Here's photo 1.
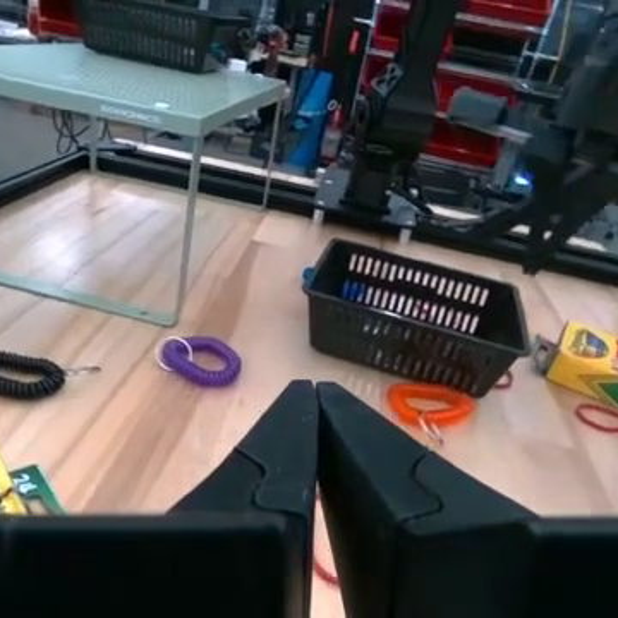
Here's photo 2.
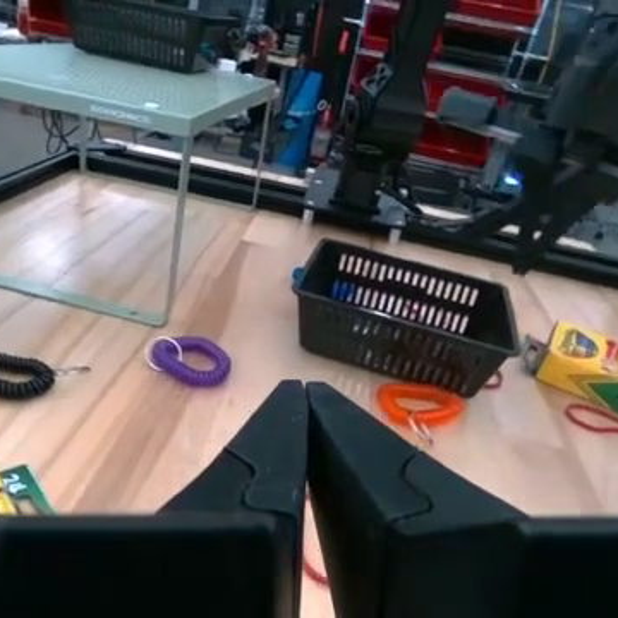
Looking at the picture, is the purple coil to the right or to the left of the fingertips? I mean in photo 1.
left
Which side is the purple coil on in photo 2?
left
